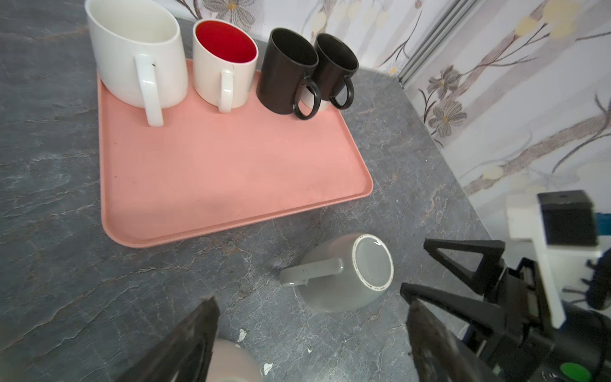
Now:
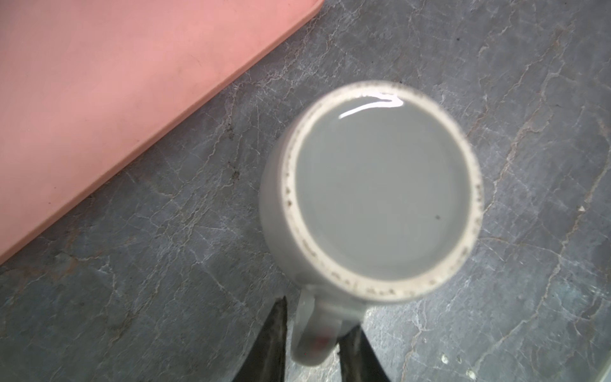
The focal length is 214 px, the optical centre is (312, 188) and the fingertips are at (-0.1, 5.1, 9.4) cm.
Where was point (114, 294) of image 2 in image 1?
[247, 274]
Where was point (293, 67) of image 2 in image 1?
[350, 211]
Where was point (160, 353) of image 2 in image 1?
[258, 317]
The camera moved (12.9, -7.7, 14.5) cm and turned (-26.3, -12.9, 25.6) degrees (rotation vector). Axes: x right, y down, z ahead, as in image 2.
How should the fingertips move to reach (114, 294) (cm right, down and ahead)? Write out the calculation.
In image 1: (247, 274)
Lens distortion: small
Corrected for the turn = (247, 274) rotated by (26.3, 12.9, -25.6) degrees = (317, 180)
Parallax in x = 317 - 114 = 203 px
Pixels from centre = 317 - 312 = 5 px
Depth = (focal length * move right - pixels from centre * move ahead) / parallax = (214 * 12.9 - 5 * 14.5) / 203 = (2760.6 - 72.5) / 203 = 2688.1 / 203 = 13.2 cm
Right of the camera: about -12.3 cm
Down from the camera: about 6.2 cm
From the fingertips = (right, down, depth) - fingertips = (-12.3, 6.2, 13.2) - (-0.1, 5.1, 9.4) = (-12.2, 1.1, 3.8) cm
Would the fingertips close on that exact spot? no
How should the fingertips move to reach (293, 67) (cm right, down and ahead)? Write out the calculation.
In image 1: (350, 211)
Lens distortion: small
Corrected for the turn = (350, 211) rotated by (26.3, 12.9, -25.6) degrees = (390, 76)
Parallax in x = 390 - 293 = 97 px
Pixels from centre = 390 - 312 = 78 px
Depth = (focal length * move right - pixels from centre * move ahead) / parallax = (214 * 12.9 - 78 * 14.5) / 97 = (2760.6 - 1131) / 97 = 1629.6 / 97 = 16.8 cm
Right of the camera: about -1.5 cm
Down from the camera: about -8.9 cm
From the fingertips = (right, down, depth) - fingertips = (-1.5, -8.9, 16.8) - (-0.1, 5.1, 9.4) = (-1.4, -14.0, 7.4) cm
Would the fingertips close on that exact spot? no
